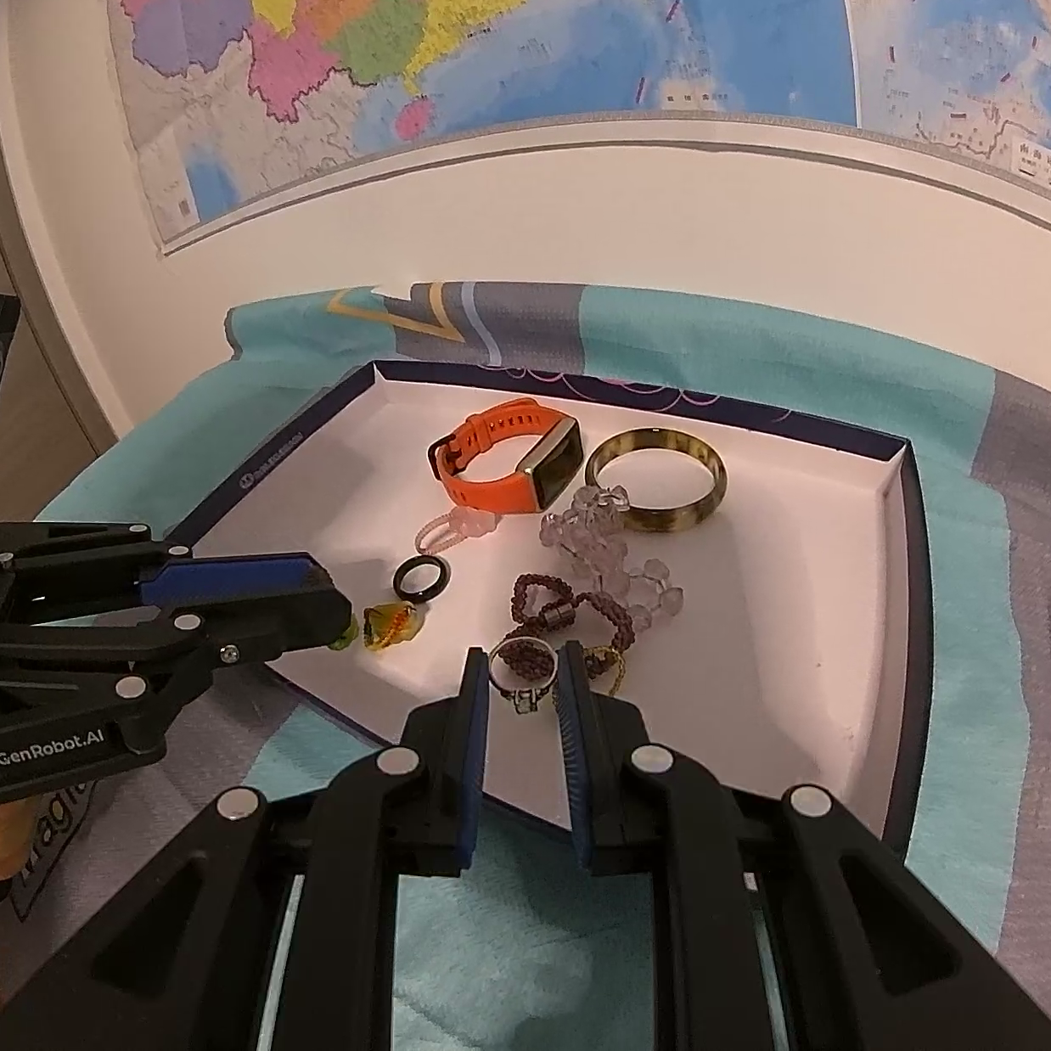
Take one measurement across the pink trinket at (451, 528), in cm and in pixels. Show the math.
True span ≈ 3.5 cm
Endpoints: (415, 544), (487, 513)
Span in pixels = √((487 − 415)² + (544 − 513)²) = 78 px
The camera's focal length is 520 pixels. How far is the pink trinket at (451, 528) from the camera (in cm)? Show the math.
Depth = focal length × true span ÷ span in pixels = 520 × 3.5 ÷ 78 = 23.3 cm
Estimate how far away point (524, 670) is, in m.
0.164
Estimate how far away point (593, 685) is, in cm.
16.1
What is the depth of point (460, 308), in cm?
34.6
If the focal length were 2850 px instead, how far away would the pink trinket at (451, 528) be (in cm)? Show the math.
Depth = focal length × true span ÷ span in pixels = 2850 × 3.5 ÷ 78 = 127.9 cm
